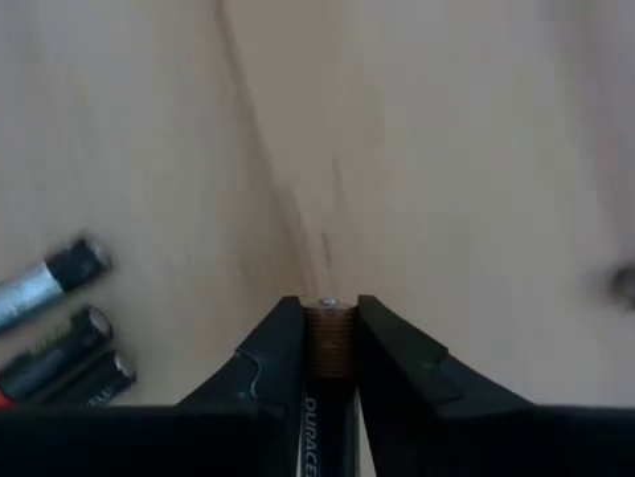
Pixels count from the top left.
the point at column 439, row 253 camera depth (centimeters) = 15.4
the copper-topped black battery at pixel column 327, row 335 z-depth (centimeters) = 9.0
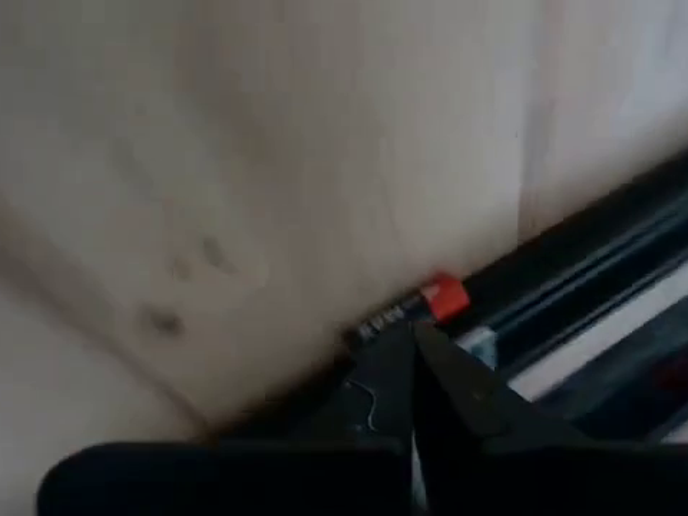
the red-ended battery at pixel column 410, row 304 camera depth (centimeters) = 17.6
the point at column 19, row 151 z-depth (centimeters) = 9.0
